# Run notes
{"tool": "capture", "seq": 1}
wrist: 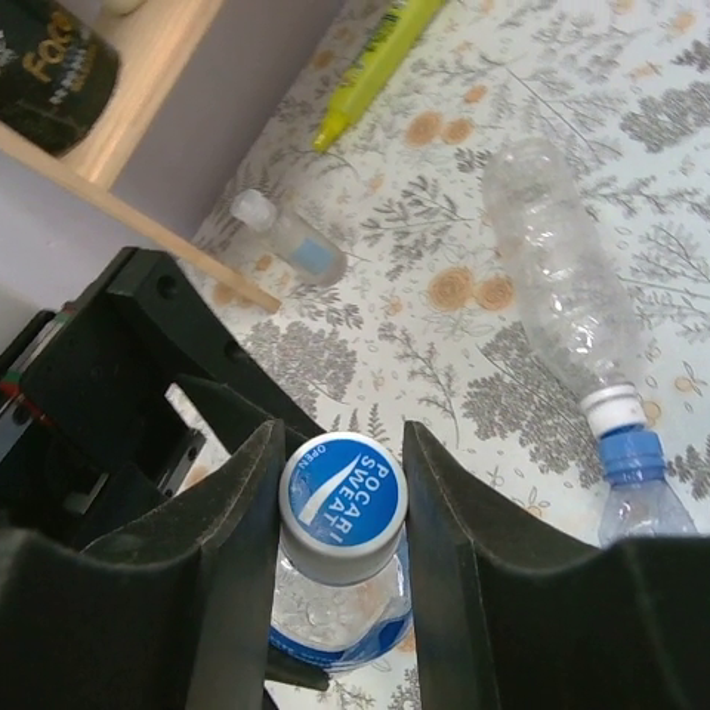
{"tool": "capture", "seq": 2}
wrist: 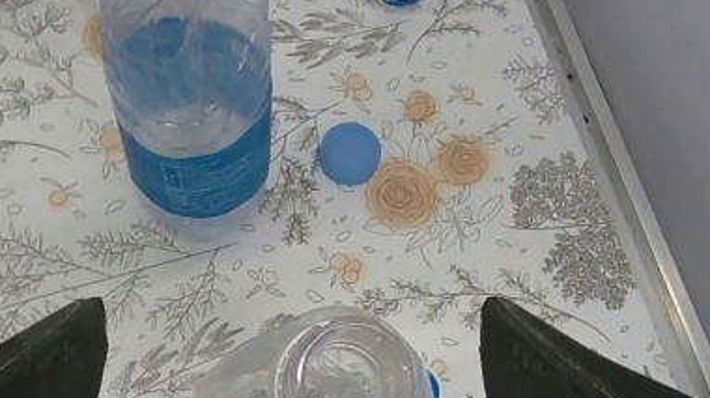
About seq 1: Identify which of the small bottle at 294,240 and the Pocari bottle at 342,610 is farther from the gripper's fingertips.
the small bottle
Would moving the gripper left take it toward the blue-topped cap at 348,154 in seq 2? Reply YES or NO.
NO
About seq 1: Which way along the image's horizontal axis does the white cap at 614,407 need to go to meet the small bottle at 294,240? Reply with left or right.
left
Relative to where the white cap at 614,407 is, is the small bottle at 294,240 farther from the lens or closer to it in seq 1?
farther
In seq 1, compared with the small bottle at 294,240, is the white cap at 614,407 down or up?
down
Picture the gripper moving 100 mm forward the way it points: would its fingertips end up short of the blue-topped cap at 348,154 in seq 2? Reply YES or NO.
YES
